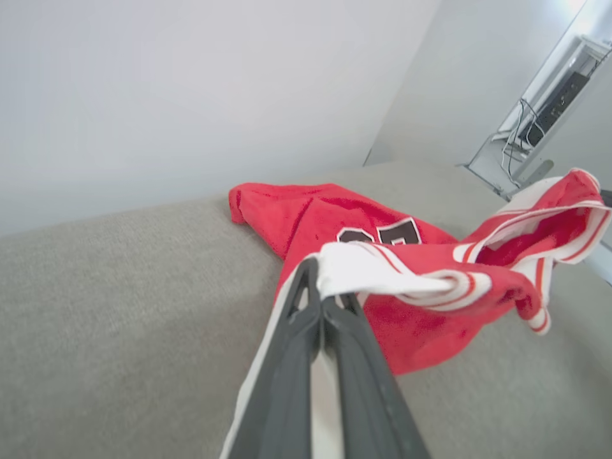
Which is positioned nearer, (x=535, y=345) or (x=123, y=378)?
(x=123, y=378)

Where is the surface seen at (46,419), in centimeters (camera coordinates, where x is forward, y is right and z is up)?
(18.9, -15.5, -11.4)

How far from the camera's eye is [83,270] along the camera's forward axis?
26.6 cm

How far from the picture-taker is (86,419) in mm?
194

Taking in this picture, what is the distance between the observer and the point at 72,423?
191 millimetres

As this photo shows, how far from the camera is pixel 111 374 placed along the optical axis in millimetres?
215

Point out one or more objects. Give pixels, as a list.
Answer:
- garment (426, 294)
- pale wall (139, 95)

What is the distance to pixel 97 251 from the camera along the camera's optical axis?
0.284 m

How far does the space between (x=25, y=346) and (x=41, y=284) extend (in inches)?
2.08

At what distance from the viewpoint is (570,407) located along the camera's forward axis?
0.295m

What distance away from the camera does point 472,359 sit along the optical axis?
293 millimetres

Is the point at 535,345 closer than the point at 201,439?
No

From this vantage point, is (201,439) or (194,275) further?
(194,275)

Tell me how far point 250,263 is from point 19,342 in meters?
0.175

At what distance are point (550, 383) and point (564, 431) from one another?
0.045m

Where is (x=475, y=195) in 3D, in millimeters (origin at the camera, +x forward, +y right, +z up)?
(572, 317, 64)

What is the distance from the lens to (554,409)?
286 millimetres

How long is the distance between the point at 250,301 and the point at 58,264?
16.0 centimetres
